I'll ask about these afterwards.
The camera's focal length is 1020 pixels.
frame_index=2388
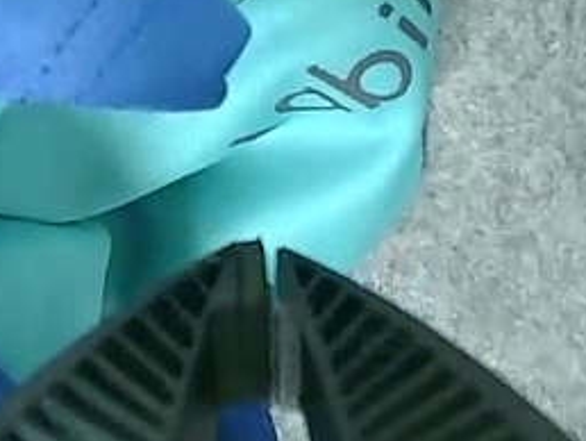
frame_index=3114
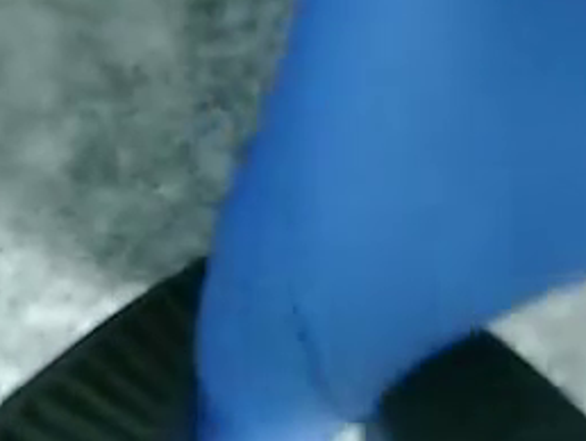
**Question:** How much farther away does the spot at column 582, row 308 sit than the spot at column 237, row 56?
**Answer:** It's 2.8cm deeper.

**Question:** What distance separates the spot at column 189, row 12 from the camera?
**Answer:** Approximately 10.2cm.

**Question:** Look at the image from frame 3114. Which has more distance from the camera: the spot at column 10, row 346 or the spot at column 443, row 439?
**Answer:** It would be the spot at column 10, row 346.

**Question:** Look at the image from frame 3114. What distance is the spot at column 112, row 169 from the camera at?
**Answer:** It's roughly 11.3cm from the lens.

